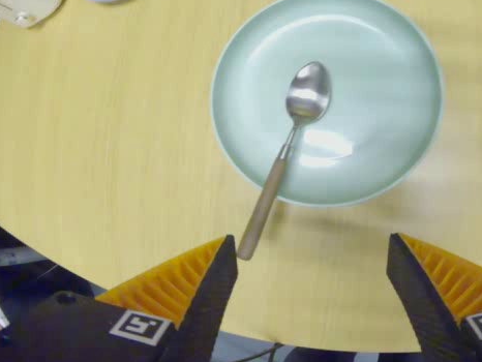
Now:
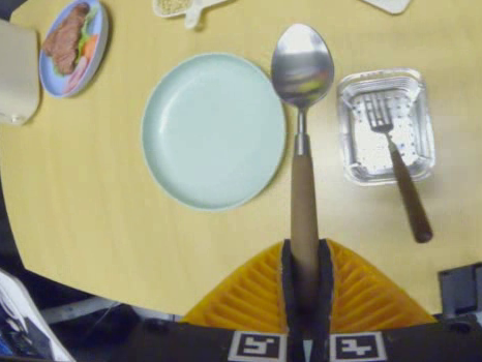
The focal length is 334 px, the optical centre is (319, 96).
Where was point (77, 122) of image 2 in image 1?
[107, 35]
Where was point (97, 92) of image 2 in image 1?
[150, 4]
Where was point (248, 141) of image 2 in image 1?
[370, 119]
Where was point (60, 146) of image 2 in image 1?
[69, 65]
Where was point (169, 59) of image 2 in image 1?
out of view
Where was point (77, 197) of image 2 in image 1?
[71, 136]
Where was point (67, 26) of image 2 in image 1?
out of view
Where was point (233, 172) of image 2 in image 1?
[335, 156]
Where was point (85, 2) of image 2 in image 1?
out of view
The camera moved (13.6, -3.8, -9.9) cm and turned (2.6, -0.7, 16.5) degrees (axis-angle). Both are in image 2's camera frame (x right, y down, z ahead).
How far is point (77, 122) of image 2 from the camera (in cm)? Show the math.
Match in image 1: (107, 35)
Lens distortion: too large to triangulate
Depth ≈ 46.1 cm
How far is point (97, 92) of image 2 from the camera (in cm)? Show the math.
Match in image 1: (150, 4)
Lens distortion: too large to triangulate
Depth ≈ 46.2 cm
